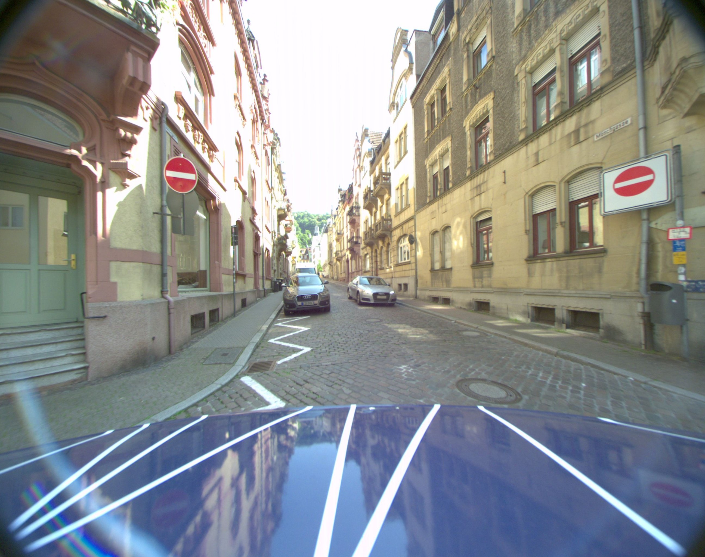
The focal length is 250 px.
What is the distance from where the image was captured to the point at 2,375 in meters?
3.22

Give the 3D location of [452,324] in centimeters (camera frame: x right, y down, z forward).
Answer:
(317, 140, 794)

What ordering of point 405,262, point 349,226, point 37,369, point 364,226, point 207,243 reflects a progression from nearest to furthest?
point 37,369, point 207,243, point 405,262, point 364,226, point 349,226

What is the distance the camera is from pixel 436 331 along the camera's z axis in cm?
694

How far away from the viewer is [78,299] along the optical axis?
4.12 meters

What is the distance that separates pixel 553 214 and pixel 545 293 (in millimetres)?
2111

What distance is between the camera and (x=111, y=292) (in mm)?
3847

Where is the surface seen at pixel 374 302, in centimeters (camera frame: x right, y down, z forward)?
(94, 98, 1140)

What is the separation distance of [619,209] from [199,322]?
31.0 feet

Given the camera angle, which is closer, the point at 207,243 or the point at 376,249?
the point at 207,243

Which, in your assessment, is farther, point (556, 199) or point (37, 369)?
point (556, 199)

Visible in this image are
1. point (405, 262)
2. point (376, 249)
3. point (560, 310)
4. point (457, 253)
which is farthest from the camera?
point (376, 249)

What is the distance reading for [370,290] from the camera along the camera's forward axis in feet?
38.7

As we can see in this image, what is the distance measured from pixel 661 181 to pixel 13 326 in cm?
1067

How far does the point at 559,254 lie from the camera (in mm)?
6156

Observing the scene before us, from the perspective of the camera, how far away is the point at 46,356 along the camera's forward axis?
11.7 feet

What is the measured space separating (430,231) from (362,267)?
15654mm

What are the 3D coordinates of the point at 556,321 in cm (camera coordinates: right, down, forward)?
(522, 103, 638)

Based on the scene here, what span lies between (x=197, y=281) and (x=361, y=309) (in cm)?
647

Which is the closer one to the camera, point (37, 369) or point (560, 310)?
point (37, 369)

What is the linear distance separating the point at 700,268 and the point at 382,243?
16568mm

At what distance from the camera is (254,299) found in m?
12.9

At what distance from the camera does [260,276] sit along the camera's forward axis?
597 inches
